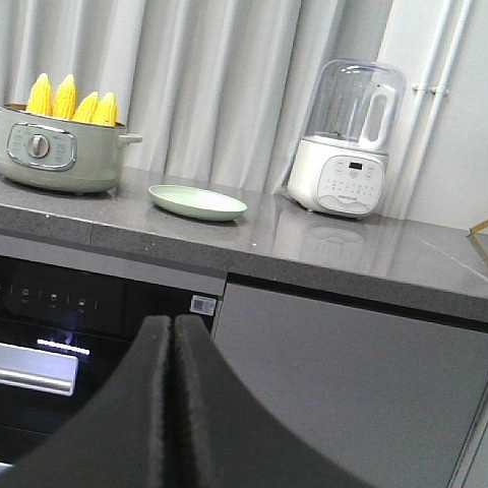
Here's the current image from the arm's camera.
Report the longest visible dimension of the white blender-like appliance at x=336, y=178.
36.1 cm
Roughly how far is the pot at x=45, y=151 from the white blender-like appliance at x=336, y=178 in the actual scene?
67.8 cm
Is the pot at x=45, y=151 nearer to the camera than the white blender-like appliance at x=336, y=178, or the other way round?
the pot
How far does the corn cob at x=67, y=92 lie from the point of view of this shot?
104.8 cm
